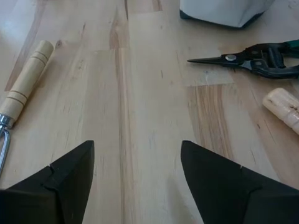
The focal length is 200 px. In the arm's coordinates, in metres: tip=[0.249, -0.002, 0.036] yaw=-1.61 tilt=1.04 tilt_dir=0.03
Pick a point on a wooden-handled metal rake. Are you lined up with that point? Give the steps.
Wooden-handled metal rake: pixel (6, 124)
Where the gripper would land if lowered straight down: (142, 176)
Offset right in the picture ≈ -0.112 m
Offset up in the picture ≈ 0.047 m
Picture right, in the arm's axes = (cos(yaw), sin(yaw)) = (cos(-1.61), sin(-1.61)) = (-0.039, -0.999)
Picture up, in the arm's axes = (-sin(yaw), cos(yaw)) = (0.999, -0.039)
Move = offset right × picture right + offset up × picture up = -0.112 × (-0.039, -0.999) + 0.047 × (0.999, -0.039) = (0.051, 0.110) m
New position = tip + move = (0.249, -0.002) + (0.051, 0.110) = (0.300, 0.108) m
Length of the move = √(0.051² + 0.110²) = 0.121 m
Lined up (within 0.02 m)? 0.121 ≥ 0.02, so no
